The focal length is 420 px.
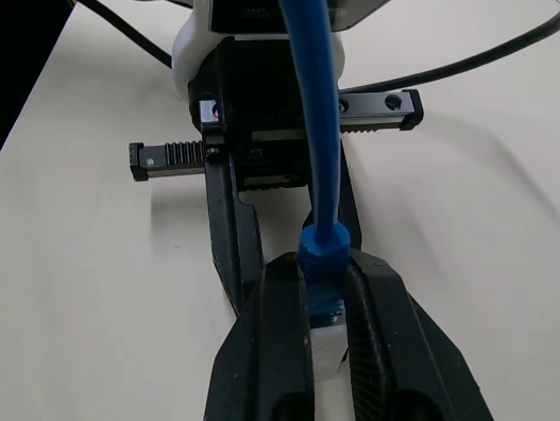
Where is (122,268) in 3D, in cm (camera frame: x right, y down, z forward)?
(-6.4, 2.4, 16.8)

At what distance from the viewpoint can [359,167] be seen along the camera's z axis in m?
0.21

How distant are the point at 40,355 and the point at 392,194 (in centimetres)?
16.1

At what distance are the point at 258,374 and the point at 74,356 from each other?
11.4 cm

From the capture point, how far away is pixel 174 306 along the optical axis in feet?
0.52

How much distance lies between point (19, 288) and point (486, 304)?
0.18 meters

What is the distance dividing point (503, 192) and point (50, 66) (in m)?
0.26

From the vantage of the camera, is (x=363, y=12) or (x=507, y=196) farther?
(x=507, y=196)

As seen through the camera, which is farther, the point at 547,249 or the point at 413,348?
the point at 547,249

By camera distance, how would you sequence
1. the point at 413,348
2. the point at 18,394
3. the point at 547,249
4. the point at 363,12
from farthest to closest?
the point at 547,249, the point at 18,394, the point at 363,12, the point at 413,348

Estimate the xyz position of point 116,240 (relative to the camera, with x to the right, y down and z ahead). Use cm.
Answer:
(-6.9, 1.3, 17.6)

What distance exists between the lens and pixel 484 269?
178 millimetres

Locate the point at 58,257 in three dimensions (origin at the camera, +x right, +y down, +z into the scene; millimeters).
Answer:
(-91, 19, 170)

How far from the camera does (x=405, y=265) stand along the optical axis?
0.579 feet

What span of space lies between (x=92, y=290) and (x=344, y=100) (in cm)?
11.9

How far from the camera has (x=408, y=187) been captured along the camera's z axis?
0.21 m

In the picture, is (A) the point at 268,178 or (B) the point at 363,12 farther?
(A) the point at 268,178

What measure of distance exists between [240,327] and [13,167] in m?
0.18

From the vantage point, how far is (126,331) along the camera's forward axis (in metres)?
0.15

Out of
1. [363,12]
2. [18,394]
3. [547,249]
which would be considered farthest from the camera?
[547,249]

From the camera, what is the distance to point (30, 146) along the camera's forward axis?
208 mm

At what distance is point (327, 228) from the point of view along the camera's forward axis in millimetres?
81

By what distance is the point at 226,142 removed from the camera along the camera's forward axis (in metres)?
0.13
